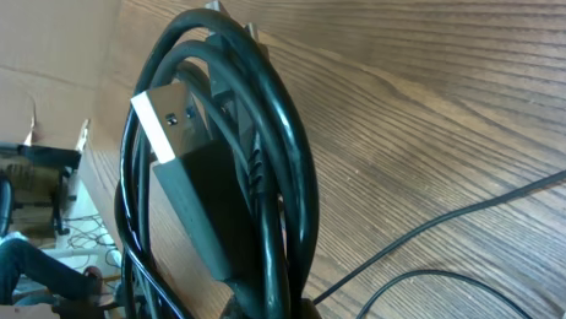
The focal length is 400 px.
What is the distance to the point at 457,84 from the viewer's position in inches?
11.20

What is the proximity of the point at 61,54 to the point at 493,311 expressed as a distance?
859 mm

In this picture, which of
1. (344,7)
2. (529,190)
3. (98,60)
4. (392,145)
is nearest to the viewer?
(529,190)

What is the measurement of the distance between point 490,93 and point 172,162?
0.247 m

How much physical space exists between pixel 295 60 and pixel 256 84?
0.332m

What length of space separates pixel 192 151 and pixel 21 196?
168.36 inches

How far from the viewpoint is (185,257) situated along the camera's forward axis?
52.6cm

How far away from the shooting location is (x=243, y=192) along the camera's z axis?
0.094 meters

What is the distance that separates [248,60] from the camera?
92 mm

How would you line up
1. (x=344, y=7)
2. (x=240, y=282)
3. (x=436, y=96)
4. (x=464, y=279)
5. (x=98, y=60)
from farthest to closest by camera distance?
(x=98, y=60)
(x=344, y=7)
(x=436, y=96)
(x=464, y=279)
(x=240, y=282)

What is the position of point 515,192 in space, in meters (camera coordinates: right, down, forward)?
(0.147, 0.021, 0.248)

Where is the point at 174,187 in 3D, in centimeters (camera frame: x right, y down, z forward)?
(-2.4, 0.6, 8.8)

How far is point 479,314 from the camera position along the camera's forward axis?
0.254 m

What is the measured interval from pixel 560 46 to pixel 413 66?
0.098 m

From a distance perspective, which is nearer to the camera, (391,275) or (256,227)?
(256,227)

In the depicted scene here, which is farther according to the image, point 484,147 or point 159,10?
point 159,10

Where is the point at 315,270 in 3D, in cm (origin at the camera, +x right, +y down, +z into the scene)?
(3.0, 10.1, 36.1)

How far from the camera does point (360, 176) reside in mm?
337

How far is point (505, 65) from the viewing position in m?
0.262

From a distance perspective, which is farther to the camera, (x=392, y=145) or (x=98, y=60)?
(x=98, y=60)

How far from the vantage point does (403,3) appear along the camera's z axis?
326 mm

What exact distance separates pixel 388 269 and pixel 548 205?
0.393ft

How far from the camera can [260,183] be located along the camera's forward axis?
9.1cm
